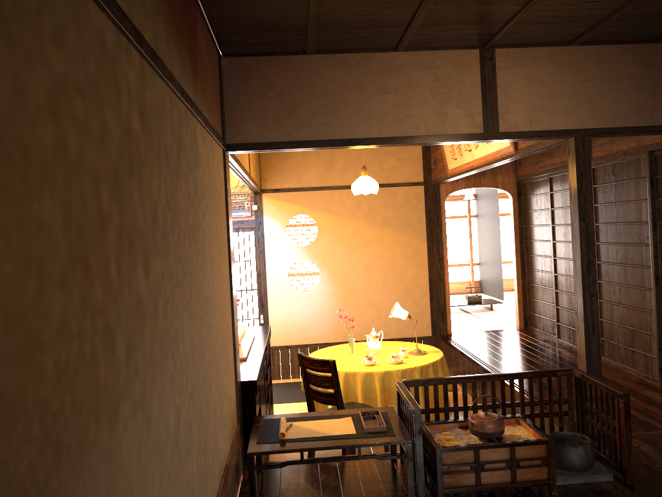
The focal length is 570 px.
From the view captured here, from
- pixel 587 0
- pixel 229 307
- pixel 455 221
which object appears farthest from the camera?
pixel 455 221

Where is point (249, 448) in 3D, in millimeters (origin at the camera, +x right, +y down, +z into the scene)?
(-434, 1154, 3062)

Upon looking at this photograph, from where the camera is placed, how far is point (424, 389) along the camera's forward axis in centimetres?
364

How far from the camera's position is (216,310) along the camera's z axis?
287 cm

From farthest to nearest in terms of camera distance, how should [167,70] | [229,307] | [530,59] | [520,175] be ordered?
[520,175], [530,59], [229,307], [167,70]

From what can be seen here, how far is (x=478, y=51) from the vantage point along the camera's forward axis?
3.71 meters

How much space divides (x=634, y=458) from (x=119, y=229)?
3.44 metres

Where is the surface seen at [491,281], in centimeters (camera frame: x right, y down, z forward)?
(315, 98, 1128)

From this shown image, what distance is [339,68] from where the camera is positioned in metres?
3.65

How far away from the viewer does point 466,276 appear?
53.1 feet

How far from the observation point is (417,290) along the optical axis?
25.0ft

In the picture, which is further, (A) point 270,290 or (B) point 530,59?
(A) point 270,290

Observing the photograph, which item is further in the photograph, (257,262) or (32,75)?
(257,262)

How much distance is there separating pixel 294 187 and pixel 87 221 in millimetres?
6386

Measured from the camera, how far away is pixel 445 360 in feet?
17.7

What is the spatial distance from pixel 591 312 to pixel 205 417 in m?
2.62

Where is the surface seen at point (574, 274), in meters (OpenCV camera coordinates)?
(1.63, 0.29, 3.83)

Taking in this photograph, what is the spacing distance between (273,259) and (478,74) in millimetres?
4373

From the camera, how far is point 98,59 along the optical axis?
4.15 feet

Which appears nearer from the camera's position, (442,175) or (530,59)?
(530,59)

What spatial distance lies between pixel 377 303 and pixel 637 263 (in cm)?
331

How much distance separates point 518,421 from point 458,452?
585mm

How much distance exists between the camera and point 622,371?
5.40 metres
